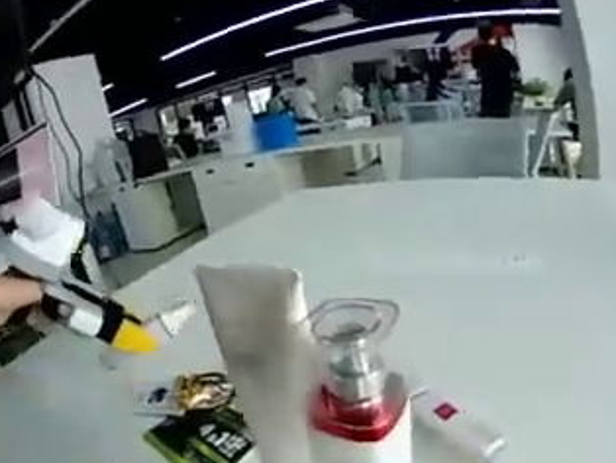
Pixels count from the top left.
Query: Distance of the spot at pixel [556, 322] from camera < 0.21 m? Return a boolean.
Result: False
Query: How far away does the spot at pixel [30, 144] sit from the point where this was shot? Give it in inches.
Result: Roughly 27.1 in.
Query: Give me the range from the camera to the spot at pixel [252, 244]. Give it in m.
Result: About 0.865 m from the camera.
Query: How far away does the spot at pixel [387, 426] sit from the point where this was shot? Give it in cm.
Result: The camera is 15.4 cm from the spot at pixel [387, 426].
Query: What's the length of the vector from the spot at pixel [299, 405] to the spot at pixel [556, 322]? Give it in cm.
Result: 35.2 cm
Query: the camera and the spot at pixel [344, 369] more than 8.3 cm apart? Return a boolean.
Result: True
